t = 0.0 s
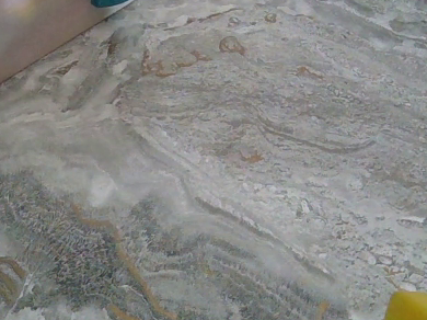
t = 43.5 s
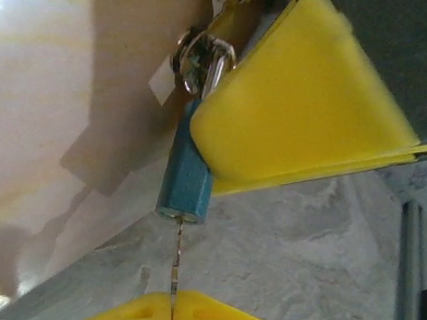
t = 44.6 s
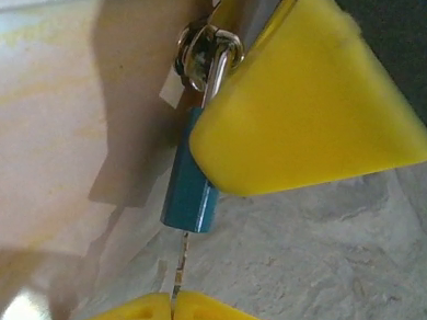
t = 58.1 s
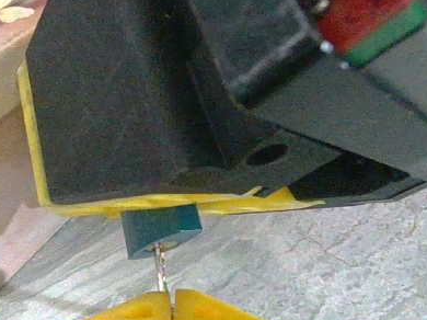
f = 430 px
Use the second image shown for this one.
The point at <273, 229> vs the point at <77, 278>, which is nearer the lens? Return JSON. {"result": "point at <77, 278>"}
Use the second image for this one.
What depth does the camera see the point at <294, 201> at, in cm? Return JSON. {"result_cm": 41.5}
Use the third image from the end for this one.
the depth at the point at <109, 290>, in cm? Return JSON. {"result_cm": 21.1}
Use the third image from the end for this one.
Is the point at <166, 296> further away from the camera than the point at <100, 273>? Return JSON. {"result": false}
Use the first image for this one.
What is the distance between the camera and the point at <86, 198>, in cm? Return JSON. {"result_cm": 17.3}
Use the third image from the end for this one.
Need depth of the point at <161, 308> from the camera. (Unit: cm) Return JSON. {"result_cm": 8.1}
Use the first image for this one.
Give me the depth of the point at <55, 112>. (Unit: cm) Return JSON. {"result_cm": 19.9}
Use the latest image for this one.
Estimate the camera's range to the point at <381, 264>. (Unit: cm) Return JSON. {"result_cm": 16.9}
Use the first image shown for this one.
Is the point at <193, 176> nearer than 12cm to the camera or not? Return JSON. {"result": false}
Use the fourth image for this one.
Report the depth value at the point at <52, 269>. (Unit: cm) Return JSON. {"result_cm": 15.1}
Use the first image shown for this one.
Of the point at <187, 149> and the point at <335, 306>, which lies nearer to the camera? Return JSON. {"result": "point at <335, 306>"}
